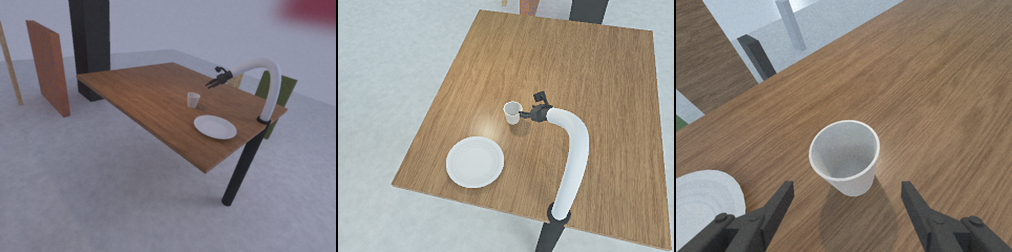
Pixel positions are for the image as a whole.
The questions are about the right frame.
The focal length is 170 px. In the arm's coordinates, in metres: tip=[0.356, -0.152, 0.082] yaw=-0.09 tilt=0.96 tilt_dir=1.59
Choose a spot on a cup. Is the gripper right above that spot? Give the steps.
Cup: at (846, 156)
Going straight down, the gripper lands at: (868, 233)
Offset right in the image: about -0.026 m
Offset up in the image: about 0.103 m
Image right, in the arm's axes = (cos(yaw), sin(yaw)) = (cos(-0.09), sin(-0.09)) = (0.996, -0.090)
Image up, in the arm's axes = (-sin(yaw), cos(yaw)) = (0.090, 0.996)
Move = offset right * image right + offset up * image up = -0.026 * (0.996, -0.090) + 0.103 * (0.090, 0.996) = (-0.017, 0.105) m
Goal = tip + move = (0.356, -0.152) + (-0.017, 0.105) = (0.339, -0.047) m
Distance to move = sqrt((-0.017)^2 + 0.105^2) = 0.106 m
Lined up (within 0.02 m)? 0.106 >= 0.02, so no
